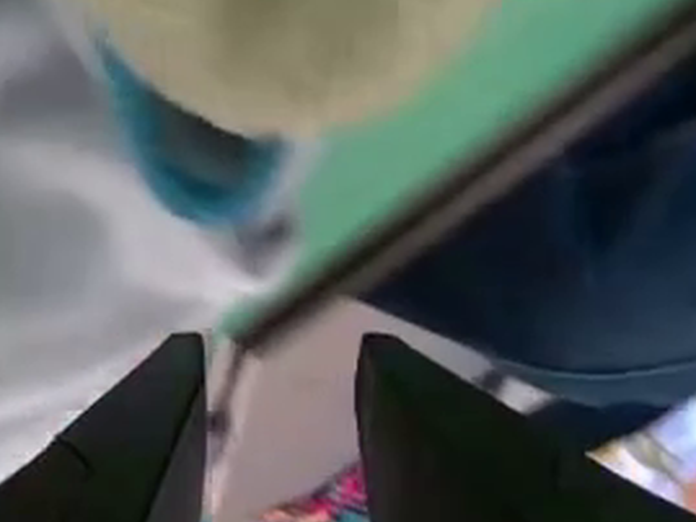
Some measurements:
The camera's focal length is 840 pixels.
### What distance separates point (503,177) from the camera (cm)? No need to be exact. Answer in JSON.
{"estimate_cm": 19}

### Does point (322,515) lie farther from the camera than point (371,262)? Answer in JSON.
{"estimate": true}

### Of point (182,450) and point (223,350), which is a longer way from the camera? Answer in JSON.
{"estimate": "point (223,350)"}

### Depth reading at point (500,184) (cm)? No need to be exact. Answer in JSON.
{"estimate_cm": 20}

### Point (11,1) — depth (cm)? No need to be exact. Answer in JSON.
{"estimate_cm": 11}

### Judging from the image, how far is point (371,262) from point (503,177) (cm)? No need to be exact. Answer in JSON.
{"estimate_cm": 3}

